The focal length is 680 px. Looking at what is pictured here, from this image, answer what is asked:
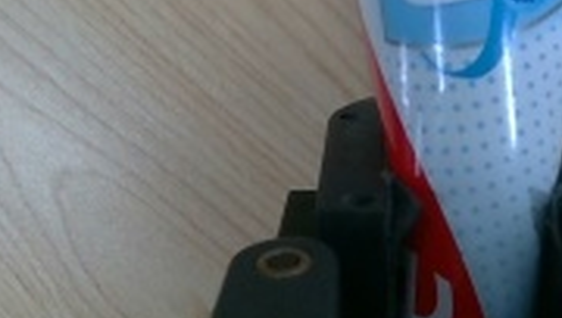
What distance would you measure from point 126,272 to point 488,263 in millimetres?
97

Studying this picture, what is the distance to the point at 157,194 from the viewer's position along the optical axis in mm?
150

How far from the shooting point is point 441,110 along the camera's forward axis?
0.074 m

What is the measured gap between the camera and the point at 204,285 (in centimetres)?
15.0

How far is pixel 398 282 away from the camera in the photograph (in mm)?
81

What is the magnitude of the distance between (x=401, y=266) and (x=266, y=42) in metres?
0.071

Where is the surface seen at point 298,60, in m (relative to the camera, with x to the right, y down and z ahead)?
(0.004, -0.020, 0.138)

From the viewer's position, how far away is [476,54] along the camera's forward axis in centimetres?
7.1

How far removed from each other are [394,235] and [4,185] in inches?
4.25

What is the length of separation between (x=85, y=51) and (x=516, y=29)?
0.338 ft

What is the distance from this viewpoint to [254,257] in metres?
0.073

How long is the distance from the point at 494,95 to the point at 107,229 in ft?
0.338

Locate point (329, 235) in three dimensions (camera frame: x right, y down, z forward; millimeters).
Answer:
(6, 8, 76)

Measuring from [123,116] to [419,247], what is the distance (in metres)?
0.088

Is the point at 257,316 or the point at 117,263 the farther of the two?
the point at 117,263

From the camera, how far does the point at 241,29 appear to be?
140 mm

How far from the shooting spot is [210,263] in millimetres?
149

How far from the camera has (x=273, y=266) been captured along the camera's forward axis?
0.241 ft

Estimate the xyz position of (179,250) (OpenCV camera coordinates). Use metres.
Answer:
(-0.021, 0.019, 0.150)

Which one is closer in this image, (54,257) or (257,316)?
(257,316)
